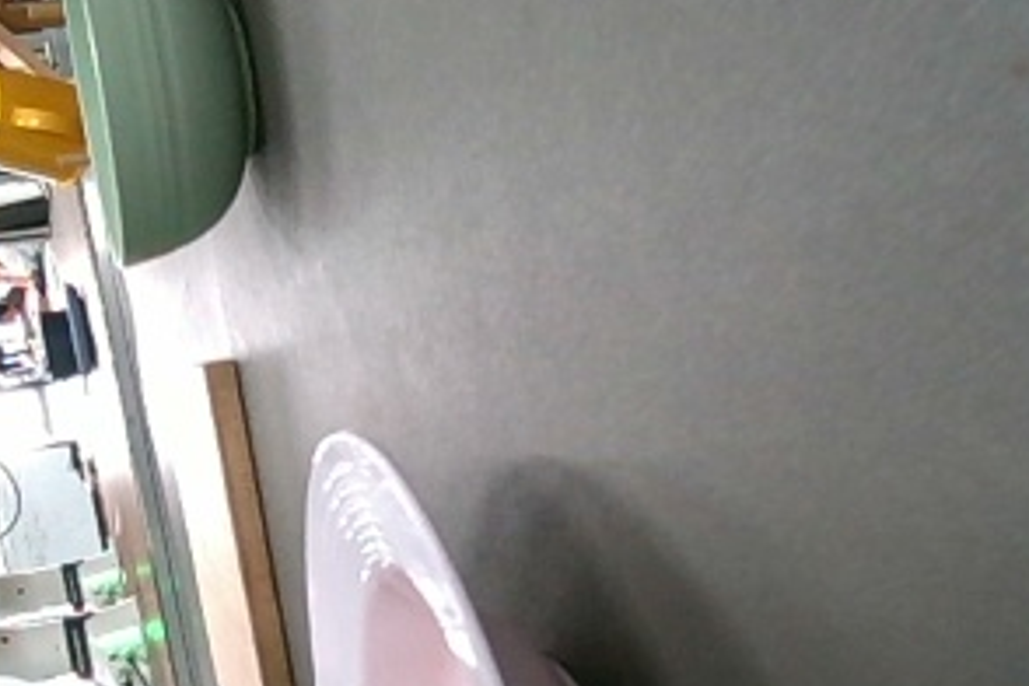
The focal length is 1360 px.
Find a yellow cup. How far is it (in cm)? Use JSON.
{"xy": [19, 117], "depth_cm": 90.8}
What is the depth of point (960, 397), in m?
0.15
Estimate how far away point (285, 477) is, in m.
0.61
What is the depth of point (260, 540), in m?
0.71
